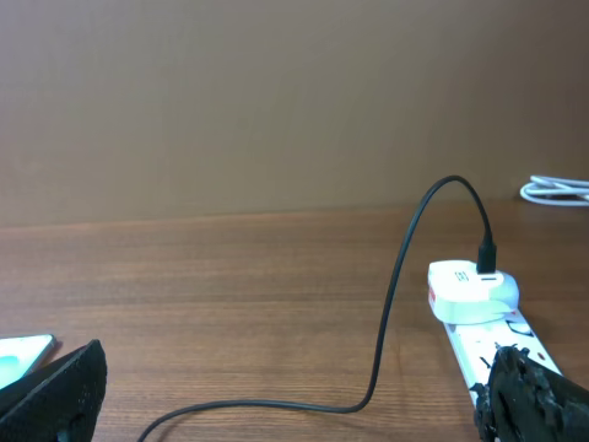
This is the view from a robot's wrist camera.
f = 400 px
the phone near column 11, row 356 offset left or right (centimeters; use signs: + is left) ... 26
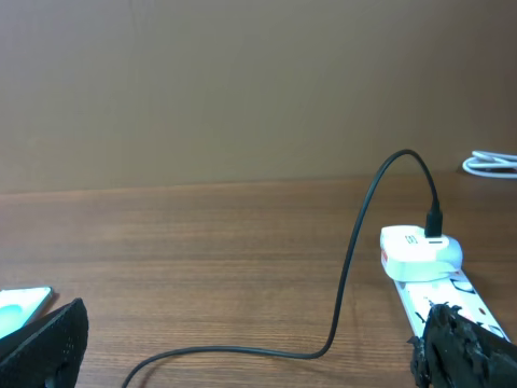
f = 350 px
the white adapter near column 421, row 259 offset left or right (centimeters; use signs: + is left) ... -15
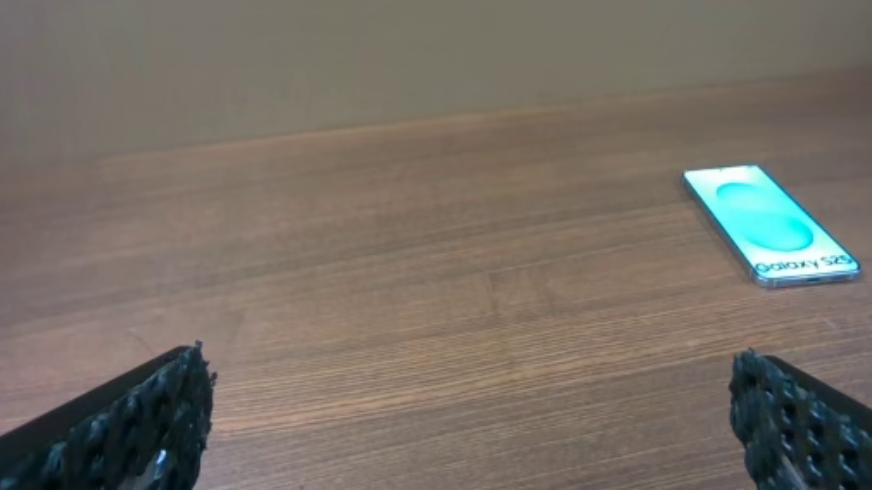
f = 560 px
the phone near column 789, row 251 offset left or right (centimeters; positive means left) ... -21
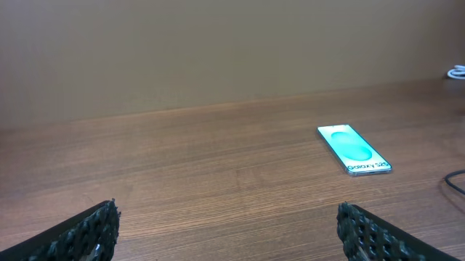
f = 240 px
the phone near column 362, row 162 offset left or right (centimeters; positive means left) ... -21
